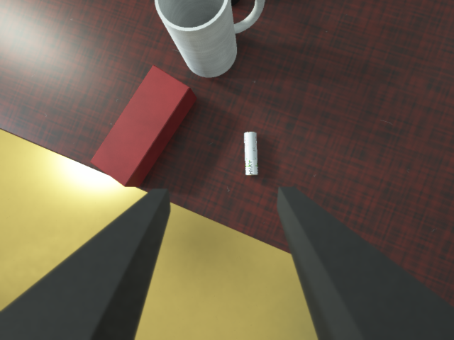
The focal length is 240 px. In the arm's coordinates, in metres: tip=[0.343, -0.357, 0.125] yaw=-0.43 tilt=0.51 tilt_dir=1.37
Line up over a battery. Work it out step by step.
Battery: at (250, 153)
Spot straight below the gripper: (243, 189)
Gap right in the picture ≈ 0.010 m
Gap up in the picture ≈ 0.042 m
Picture right, in the arm's axes = (cos(yaw), sin(yaw)) = (cos(-0.43), sin(-0.43)) = (0.909, -0.417)
Picture up, in the arm's axes = (-sin(yaw), cos(yaw)) = (0.417, 0.909)
Move = gap right × picture right + gap up × picture up = 0.010 × (0.909, -0.417) + 0.042 × (0.417, 0.909) = (0.027, 0.034) m
Goal = tip + move = (0.343, -0.357) + (0.027, 0.034) = (0.370, -0.323) m
Length of the move = √(0.027² + 0.034²) = 0.043 m
Lined up to begin with (within 0.02 m)? 0.043 ≥ 0.02, so no
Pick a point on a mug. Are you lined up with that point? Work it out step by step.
Mug: at (207, 40)
Spot straight below the gripper: (243, 189)
Gap right in the picture ≈ -0.026 m
Gap up in the picture ≈ 0.143 m
Picture right, in the arm's axes = (cos(yaw), sin(yaw)) = (cos(-0.43), sin(-0.43)) = (0.909, -0.417)
Picture up, in the arm's axes = (-sin(yaw), cos(yaw)) = (0.417, 0.909)
Move = gap right × picture right + gap up × picture up = -0.026 × (0.909, -0.417) + 0.143 × (0.417, 0.909) = (0.036, 0.141) m
Goal = tip + move = (0.343, -0.357) + (0.036, 0.141) = (0.379, -0.216) m
Length of the move = √(0.036² + 0.141²) = 0.146 m
Lined up (within 0.02 m)? 0.146 ≥ 0.02, so no
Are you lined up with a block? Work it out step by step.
Block: at (144, 128)
Spot straight below the gripper: (243, 189)
Gap right in the picture ≈ -0.108 m
Gap up in the picture ≈ 0.072 m
Picture right, in the arm's axes = (cos(yaw), sin(yaw)) = (cos(-0.43), sin(-0.43)) = (0.909, -0.417)
Picture up, in the arm's axes = (-sin(yaw), cos(yaw)) = (0.417, 0.909)
Move = gap right × picture right + gap up × picture up = -0.108 × (0.909, -0.417) + 0.072 × (0.417, 0.909) = (-0.068, 0.110) m
Goal = tip + move = (0.343, -0.357) + (-0.068, 0.110) = (0.275, -0.247) m
Length of the move = √((-0.068)² + 0.110²) = 0.129 m
Lined up (within 0.02 m)? 0.129 ≥ 0.02, so no
